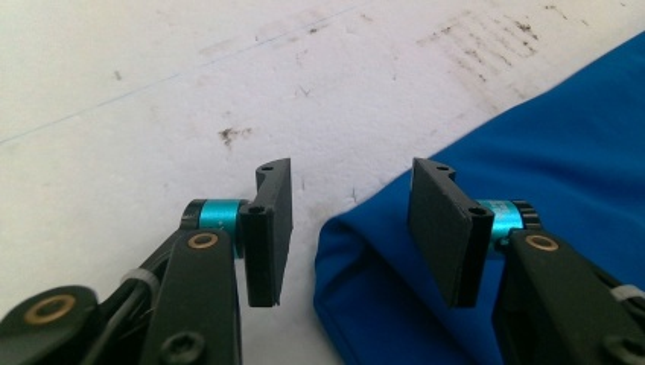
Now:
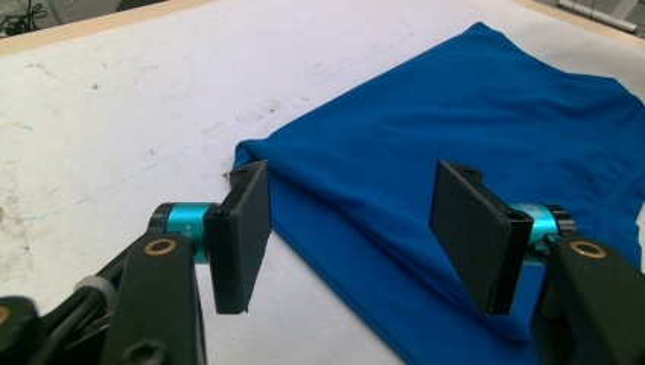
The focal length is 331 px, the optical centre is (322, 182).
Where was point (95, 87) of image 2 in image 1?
out of view
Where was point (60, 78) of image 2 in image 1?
out of view
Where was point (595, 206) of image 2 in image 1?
out of view
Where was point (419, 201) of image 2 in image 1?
hidden
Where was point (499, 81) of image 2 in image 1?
out of view
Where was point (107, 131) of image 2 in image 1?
[52, 28]
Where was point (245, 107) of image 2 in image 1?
[273, 18]
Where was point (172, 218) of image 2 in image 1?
on the gripper
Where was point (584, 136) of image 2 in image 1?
out of view
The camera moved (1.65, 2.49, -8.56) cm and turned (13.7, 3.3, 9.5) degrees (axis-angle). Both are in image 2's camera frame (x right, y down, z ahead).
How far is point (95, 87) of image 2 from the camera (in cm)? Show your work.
Same point in image 1: out of view, so can't triangulate
Depth ≈ 27.3 cm
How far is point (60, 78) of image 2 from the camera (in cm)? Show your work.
Same point in image 1: out of view, so can't triangulate
Depth ≈ 27.7 cm
